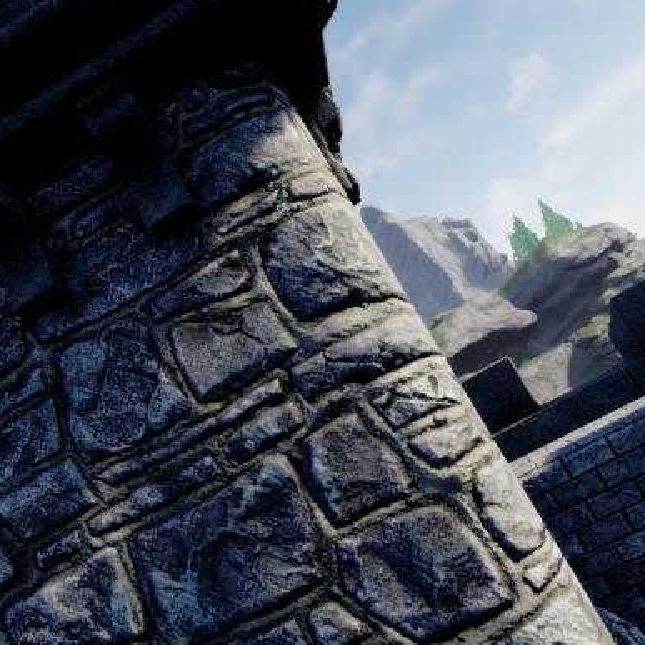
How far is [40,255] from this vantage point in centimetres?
341

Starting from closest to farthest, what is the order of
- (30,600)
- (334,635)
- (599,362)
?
1. (334,635)
2. (30,600)
3. (599,362)

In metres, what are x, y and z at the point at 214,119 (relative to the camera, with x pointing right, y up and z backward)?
(-0.71, 1.27, -3.62)

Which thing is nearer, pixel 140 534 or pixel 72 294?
pixel 140 534

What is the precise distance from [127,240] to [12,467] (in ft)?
5.38

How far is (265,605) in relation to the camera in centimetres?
292

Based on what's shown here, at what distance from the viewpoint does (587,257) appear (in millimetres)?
83447

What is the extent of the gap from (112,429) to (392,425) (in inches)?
68.6

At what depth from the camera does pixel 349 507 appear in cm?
299

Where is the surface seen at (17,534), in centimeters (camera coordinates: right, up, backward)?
(-195, -135, -317)

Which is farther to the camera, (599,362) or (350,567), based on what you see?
(599,362)

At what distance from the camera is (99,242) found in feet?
11.6

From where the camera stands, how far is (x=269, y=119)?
3.65m

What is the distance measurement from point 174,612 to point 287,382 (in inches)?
60.8

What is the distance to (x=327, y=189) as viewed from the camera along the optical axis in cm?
355

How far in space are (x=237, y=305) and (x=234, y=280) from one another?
161mm

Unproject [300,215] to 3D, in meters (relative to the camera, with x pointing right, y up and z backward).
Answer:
(-0.14, 0.63, -3.42)

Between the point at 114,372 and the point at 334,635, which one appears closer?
the point at 334,635

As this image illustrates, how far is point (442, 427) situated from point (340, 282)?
1057mm

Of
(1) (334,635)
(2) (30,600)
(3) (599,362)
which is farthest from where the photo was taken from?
(3) (599,362)

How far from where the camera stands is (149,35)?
330 cm

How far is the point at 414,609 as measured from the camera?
283 cm

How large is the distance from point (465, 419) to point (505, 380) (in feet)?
18.9
